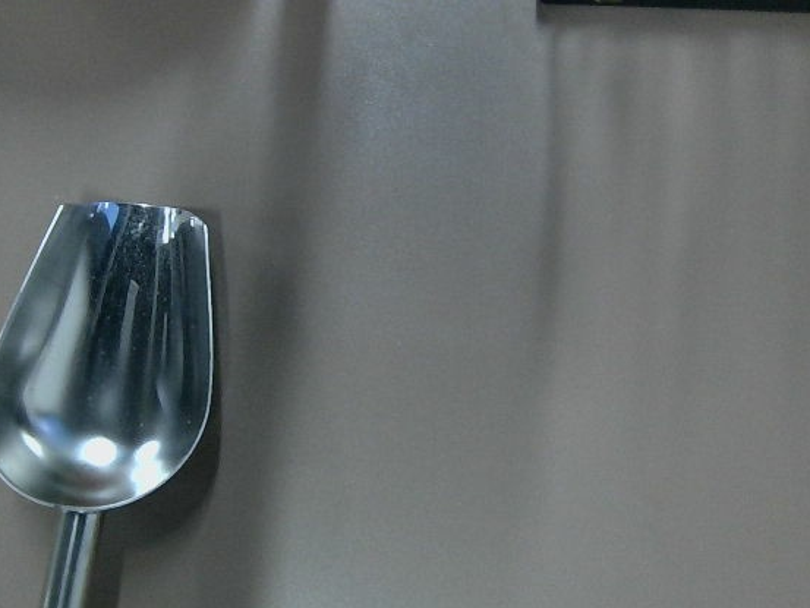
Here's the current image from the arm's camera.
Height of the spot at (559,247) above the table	0.0 centimetres
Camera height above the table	33.2 centimetres
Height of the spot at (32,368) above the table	3.6 centimetres
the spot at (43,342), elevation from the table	3.4 centimetres
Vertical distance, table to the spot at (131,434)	2.5 centimetres
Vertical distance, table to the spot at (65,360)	3.2 centimetres
